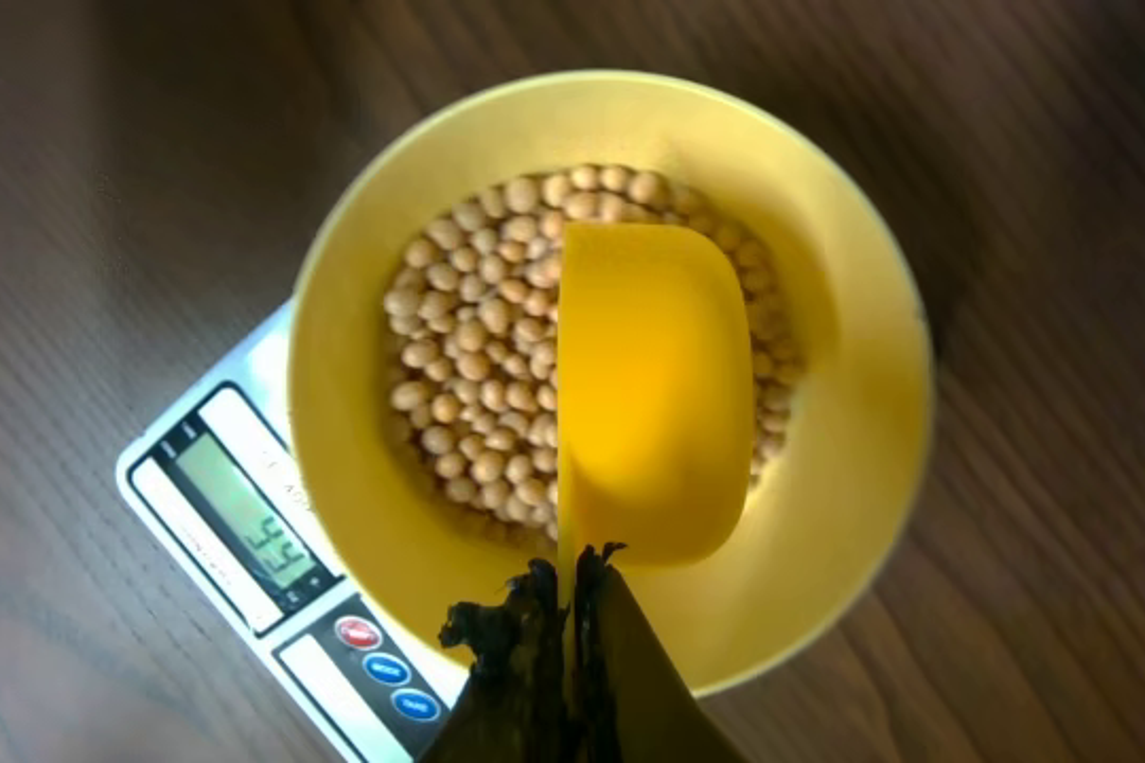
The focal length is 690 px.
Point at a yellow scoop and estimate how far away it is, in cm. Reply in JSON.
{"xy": [654, 342], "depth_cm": 12.0}
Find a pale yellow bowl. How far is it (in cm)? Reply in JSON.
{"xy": [745, 605], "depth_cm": 14.4}
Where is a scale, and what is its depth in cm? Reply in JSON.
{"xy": [206, 473], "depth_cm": 20.8}
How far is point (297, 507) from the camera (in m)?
0.205
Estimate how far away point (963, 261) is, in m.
0.194
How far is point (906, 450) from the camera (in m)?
0.123
